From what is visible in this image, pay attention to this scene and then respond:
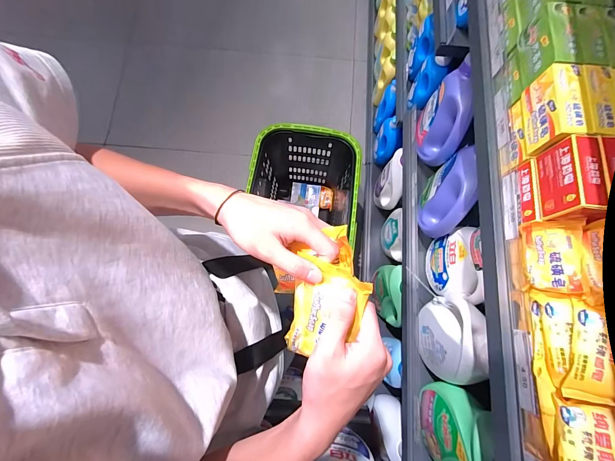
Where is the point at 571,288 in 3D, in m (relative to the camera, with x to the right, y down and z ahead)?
(0.326, 0.072, 0.377)

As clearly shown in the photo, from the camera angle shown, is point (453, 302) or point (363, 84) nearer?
point (453, 302)

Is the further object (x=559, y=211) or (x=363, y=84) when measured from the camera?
(x=363, y=84)

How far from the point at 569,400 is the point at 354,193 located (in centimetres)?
75.6

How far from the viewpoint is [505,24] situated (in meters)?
0.513

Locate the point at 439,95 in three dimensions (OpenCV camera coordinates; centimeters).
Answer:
(34.1, -34.9, 78.7)

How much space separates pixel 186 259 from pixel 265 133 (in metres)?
0.843

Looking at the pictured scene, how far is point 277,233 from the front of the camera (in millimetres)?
286

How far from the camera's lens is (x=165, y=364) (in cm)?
25.9

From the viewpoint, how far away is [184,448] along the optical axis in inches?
8.86

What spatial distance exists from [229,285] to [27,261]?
0.906ft

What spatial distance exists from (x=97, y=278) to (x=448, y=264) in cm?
71.2

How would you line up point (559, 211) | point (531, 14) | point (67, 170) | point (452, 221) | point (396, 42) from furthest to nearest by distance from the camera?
point (396, 42)
point (452, 221)
point (531, 14)
point (559, 211)
point (67, 170)

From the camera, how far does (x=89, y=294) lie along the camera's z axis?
209 mm

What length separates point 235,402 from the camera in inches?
15.46

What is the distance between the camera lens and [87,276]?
0.710 feet

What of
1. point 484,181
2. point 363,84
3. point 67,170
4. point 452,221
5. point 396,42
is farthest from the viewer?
point 363,84

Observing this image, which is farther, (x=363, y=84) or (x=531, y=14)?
(x=363, y=84)

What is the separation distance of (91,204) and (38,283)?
2.42 inches

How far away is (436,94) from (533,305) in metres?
0.630

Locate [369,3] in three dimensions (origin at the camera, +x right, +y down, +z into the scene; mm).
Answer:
(337, -1234, 1660)

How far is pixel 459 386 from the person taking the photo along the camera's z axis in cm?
69.3

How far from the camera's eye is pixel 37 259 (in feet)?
0.622
